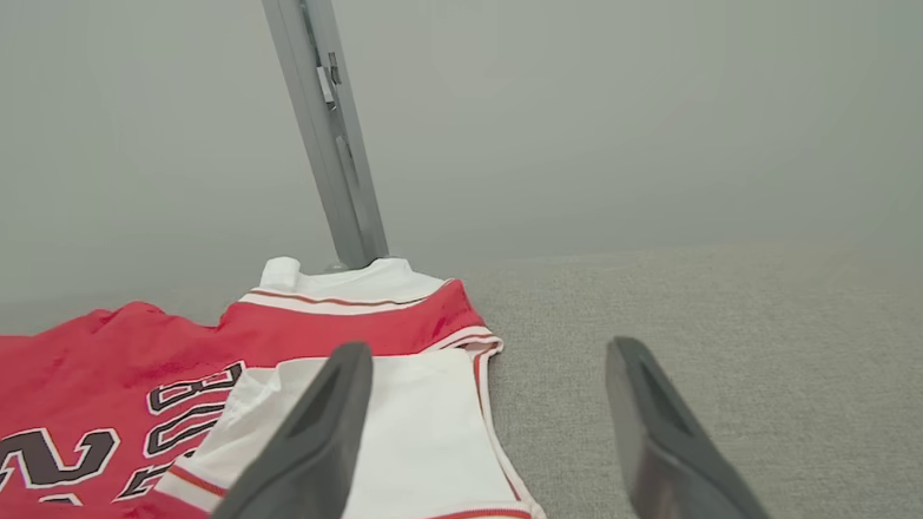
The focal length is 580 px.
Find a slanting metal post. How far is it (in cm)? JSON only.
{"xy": [348, 197], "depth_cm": 76.4}
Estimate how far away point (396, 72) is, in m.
0.676
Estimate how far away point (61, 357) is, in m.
0.372
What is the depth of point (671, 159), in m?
0.685
